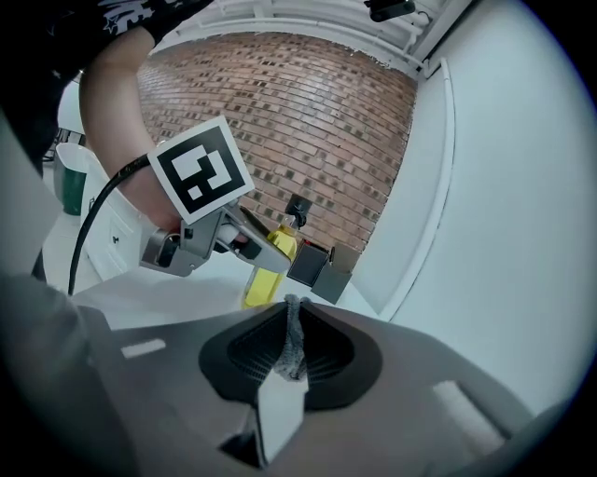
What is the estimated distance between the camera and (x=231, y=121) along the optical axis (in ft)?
2.230

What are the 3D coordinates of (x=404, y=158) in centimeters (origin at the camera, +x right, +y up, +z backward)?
(63.2, 44.6, -64.7)

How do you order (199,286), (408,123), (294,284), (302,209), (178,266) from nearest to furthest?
(178,266) < (302,209) < (199,286) < (294,284) < (408,123)

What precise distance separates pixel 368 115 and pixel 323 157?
43.6 cm

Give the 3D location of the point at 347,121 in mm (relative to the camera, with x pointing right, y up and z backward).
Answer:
(296, 660, -663)

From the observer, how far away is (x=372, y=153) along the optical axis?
0.681 metres

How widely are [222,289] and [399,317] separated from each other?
0.489 m

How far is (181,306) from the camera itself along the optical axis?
0.156 metres

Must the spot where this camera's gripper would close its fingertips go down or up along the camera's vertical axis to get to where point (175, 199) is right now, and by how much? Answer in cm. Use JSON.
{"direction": "up", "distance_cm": 7.8}

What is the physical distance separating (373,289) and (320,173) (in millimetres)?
615

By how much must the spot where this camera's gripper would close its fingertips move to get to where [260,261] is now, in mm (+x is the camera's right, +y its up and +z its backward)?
(-33, 23, -47)

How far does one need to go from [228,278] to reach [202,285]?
2.49 inches

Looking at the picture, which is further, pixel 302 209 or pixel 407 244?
pixel 407 244

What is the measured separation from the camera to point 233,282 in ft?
0.890

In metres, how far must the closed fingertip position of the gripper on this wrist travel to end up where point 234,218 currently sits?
0.083

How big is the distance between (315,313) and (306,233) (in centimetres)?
67.2

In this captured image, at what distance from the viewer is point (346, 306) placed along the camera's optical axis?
0.373m

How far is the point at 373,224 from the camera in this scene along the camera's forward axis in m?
0.731

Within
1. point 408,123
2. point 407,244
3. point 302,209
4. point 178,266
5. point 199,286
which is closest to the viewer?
point 178,266

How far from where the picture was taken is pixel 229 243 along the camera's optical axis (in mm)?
135

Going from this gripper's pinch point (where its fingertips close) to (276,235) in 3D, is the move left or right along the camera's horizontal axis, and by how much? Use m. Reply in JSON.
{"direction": "left", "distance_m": 0.021}

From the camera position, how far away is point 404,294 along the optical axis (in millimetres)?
352

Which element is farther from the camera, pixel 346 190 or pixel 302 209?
pixel 346 190

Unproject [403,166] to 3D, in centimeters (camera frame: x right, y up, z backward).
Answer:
(60.6, 38.9, -64.0)

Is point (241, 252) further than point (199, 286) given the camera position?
No

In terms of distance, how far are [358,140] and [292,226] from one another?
0.801 meters

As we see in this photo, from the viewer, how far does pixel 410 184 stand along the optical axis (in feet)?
1.754
